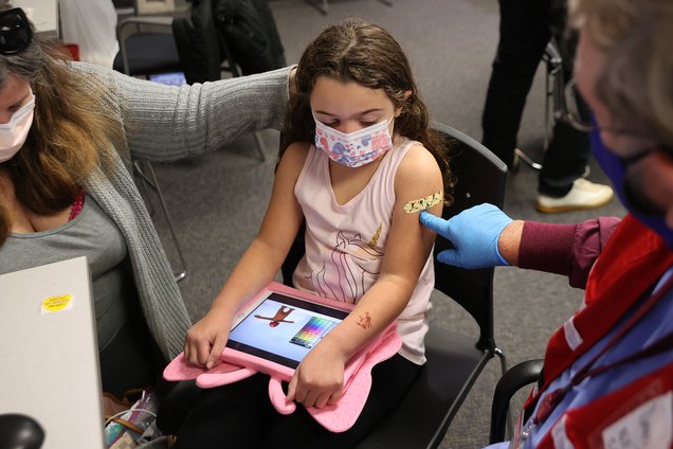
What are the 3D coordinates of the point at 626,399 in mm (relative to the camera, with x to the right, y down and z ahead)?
(302, 182, 681)

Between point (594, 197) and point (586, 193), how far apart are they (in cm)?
3

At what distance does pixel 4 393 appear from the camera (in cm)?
91

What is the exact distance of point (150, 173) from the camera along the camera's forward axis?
8.15 feet

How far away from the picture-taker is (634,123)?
56 centimetres

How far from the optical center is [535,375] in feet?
3.49

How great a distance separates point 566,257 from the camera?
104 centimetres

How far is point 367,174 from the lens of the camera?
126 cm

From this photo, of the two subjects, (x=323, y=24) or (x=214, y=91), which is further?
(x=323, y=24)

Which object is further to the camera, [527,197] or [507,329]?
[527,197]

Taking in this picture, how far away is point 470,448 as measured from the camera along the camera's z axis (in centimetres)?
171

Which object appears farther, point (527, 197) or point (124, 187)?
point (527, 197)

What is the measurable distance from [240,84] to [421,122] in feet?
1.30

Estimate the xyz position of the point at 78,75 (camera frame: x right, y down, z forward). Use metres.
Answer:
(-0.53, -0.30, 1.34)

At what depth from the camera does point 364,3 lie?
464cm

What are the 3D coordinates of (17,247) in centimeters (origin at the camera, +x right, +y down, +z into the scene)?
(-59, 4, 121)

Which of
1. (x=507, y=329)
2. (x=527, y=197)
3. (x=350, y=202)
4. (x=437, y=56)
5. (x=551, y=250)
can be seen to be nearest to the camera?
(x=551, y=250)

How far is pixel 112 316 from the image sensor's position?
140 centimetres

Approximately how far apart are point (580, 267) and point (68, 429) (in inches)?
30.4

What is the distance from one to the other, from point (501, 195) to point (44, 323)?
799mm

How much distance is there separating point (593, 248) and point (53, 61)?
1.05 m

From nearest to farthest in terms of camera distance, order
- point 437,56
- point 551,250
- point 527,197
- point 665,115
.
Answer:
point 665,115, point 551,250, point 527,197, point 437,56

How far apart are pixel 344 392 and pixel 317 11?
3941mm
